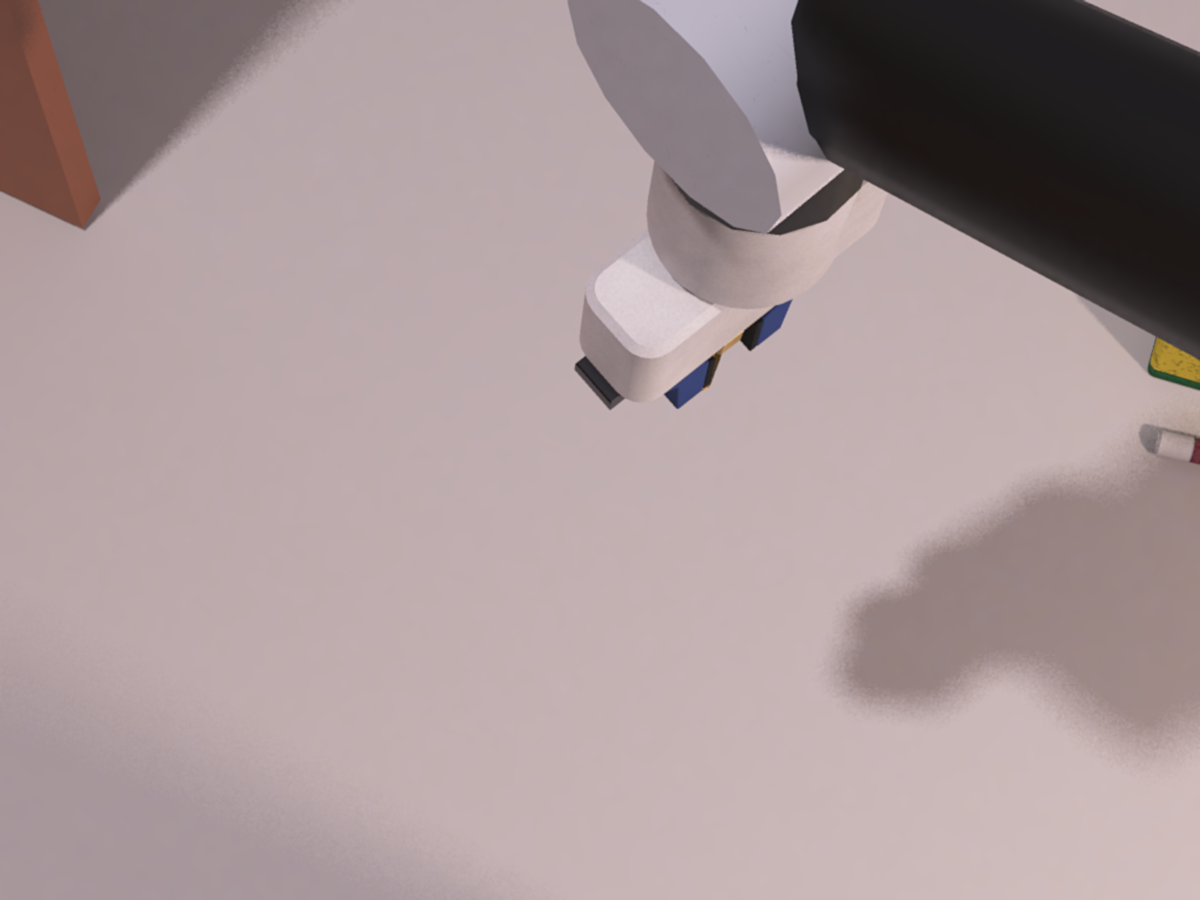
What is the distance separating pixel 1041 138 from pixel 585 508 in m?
0.610

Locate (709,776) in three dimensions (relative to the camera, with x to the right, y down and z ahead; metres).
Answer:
(0.040, 0.118, 1.170)

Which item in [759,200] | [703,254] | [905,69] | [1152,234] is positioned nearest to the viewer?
[1152,234]

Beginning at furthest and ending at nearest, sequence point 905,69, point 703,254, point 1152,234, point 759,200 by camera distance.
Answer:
point 703,254
point 759,200
point 905,69
point 1152,234

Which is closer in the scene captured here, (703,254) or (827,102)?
(827,102)

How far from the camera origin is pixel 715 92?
661 millimetres

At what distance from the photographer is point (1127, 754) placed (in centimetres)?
117.4

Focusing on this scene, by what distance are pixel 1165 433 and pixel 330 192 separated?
0.332m

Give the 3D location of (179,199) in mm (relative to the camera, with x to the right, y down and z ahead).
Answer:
(-162, -97, 1251)

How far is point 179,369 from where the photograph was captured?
48.25 inches

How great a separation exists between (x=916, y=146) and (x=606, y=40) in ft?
0.289

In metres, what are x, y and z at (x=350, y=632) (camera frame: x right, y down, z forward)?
(-0.092, 0.067, 1.189)

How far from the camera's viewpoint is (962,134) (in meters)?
0.624

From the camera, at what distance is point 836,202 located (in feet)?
2.458

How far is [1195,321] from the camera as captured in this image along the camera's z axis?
1.922ft

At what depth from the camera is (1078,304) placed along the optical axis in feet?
4.062

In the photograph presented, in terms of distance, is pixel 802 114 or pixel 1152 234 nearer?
pixel 1152 234

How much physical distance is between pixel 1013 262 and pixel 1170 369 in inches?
2.95

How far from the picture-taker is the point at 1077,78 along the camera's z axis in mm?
609

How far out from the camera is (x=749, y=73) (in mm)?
657

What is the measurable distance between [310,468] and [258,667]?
0.080 meters

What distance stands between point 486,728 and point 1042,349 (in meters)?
0.258
